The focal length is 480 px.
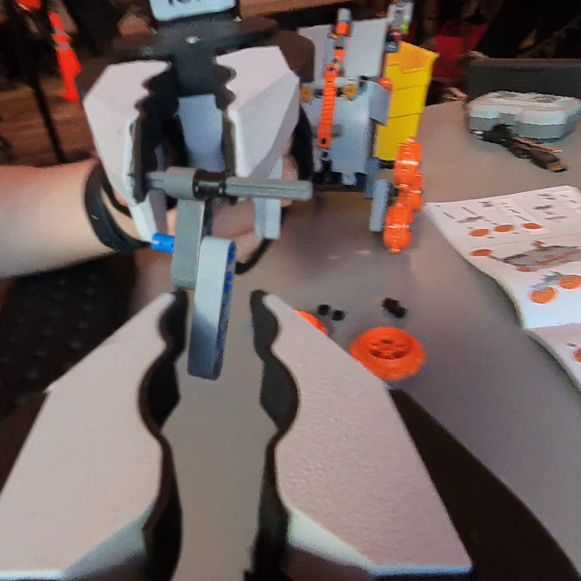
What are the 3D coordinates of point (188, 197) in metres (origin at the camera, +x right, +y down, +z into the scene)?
(-0.027, -0.023, 0.122)

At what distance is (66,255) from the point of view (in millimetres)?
352

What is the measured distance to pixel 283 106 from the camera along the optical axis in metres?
0.153

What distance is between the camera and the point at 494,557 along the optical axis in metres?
0.066

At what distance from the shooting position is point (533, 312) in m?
0.313

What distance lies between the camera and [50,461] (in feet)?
0.237

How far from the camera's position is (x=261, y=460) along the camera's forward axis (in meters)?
0.236

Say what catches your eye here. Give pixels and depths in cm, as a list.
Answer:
- grey table (547,462): 23.3 cm
- loose orange plastic wheel (386,351): 28.5 cm
- grey-and-orange brick model (356,127): 37.0 cm

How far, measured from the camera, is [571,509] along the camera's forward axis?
0.699 ft

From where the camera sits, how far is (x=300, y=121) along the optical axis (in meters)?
0.197

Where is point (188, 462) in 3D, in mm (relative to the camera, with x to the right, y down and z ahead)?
(-55, 89, 236)
